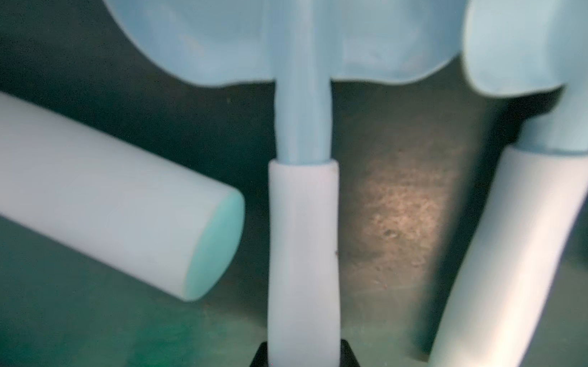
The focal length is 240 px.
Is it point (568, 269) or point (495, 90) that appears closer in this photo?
point (495, 90)

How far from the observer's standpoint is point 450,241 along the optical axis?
77 mm

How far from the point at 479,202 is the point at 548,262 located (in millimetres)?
21

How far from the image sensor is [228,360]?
0.117 metres

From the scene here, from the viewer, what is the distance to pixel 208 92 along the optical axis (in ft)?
0.211

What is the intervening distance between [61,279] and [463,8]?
15.1cm

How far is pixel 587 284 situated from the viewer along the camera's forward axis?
8.2 centimetres

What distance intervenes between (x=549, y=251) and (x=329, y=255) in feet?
0.182

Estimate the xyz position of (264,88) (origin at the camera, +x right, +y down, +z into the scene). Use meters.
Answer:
(-0.007, -0.022, 0.064)

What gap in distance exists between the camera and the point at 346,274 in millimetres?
87

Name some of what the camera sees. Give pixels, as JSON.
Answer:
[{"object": "light blue shovel", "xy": [304, 254]}]

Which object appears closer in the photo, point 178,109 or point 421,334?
point 178,109

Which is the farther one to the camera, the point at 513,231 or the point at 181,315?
the point at 181,315

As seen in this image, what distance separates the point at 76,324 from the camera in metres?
0.110

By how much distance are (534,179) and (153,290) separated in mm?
128

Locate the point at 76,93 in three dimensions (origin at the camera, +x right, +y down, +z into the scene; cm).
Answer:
(-5.5, -2.1, 6.5)

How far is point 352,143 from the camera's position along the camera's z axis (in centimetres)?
6.6

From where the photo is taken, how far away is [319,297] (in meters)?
0.066
